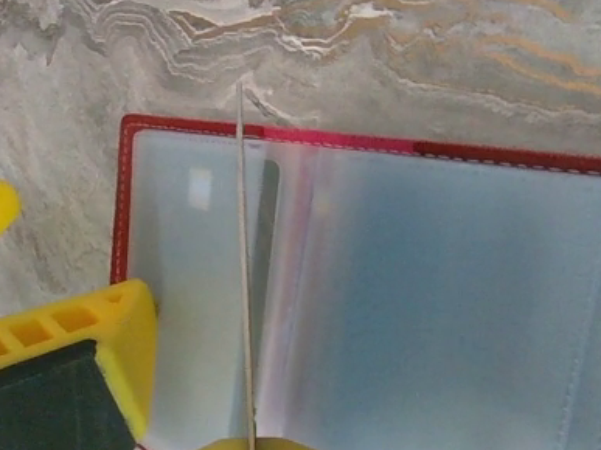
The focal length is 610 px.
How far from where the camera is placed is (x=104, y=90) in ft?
0.674

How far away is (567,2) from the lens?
0.368 ft

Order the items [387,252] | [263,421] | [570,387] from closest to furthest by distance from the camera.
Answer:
[570,387] < [387,252] < [263,421]

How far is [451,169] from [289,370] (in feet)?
0.203

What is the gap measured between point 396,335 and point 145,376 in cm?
6.9

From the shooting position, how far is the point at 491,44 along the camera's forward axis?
12.1 cm

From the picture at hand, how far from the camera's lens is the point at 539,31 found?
11.5 centimetres

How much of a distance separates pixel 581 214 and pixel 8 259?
0.751 feet

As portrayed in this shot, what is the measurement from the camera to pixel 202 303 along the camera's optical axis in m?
0.168

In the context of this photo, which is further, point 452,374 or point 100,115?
point 100,115

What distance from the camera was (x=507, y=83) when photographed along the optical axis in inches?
4.68

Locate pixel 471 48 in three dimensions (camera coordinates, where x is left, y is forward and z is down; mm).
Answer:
(-33, 123, -35)

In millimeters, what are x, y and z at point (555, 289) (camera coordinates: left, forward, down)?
(-46, 113, 12)

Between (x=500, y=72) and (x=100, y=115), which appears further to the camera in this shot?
(x=100, y=115)

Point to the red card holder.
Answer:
[479, 334]

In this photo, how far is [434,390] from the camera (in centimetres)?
12.5

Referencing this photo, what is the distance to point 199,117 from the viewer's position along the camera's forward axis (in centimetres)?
17.4
